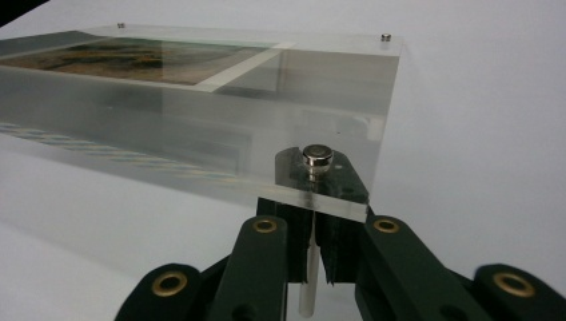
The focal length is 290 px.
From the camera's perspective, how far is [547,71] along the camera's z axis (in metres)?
0.21

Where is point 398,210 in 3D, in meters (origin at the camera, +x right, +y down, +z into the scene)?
(0.061, 0.027, 0.153)

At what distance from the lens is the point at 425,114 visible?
0.20 meters

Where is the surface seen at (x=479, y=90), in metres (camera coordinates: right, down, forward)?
(0.140, -0.049, 0.204)

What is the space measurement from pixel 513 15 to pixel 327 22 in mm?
166

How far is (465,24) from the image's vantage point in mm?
261

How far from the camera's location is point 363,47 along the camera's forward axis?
25.7 cm

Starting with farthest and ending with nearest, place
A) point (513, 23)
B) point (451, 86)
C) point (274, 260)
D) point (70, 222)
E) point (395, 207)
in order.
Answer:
point (513, 23), point (451, 86), point (70, 222), point (395, 207), point (274, 260)

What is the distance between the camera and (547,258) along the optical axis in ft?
0.42

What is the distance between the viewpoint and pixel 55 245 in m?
0.17

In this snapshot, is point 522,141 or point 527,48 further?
point 527,48

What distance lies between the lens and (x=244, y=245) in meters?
0.07

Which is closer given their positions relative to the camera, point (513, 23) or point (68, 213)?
point (68, 213)

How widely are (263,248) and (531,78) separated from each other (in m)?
0.24

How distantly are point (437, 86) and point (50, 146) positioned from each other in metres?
0.30

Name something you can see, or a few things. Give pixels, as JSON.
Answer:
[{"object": "white post", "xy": [307, 297]}]

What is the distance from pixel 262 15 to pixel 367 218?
0.31 metres

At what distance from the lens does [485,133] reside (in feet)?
0.58
